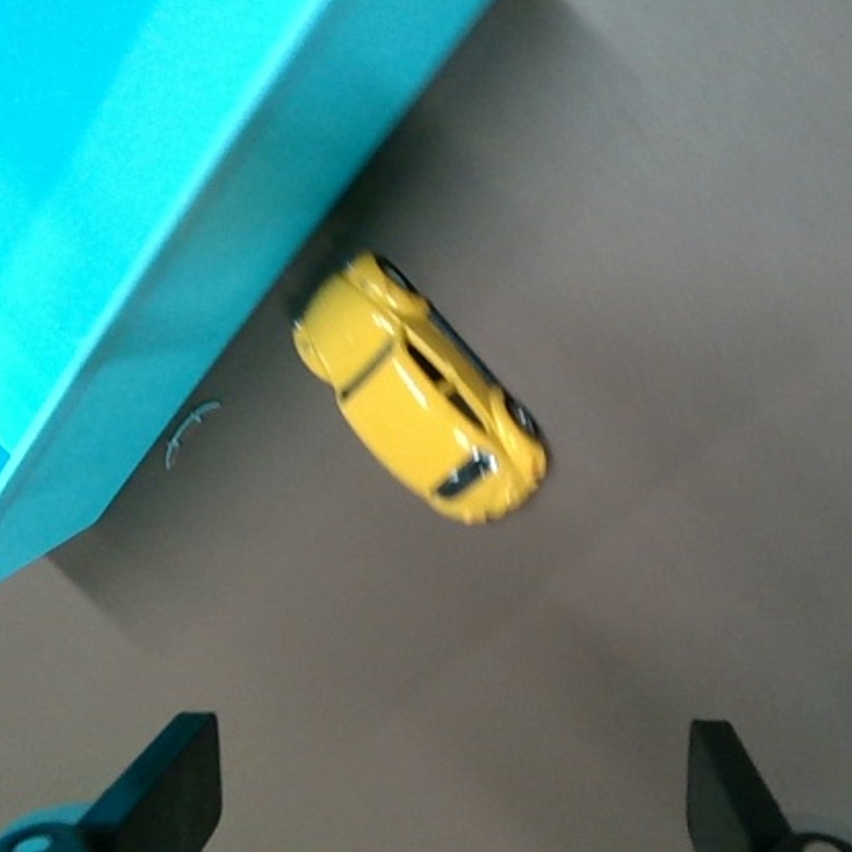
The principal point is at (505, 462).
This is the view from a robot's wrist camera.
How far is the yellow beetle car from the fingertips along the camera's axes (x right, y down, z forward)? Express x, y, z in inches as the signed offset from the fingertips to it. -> [-0.8, -3.3, 4.4]
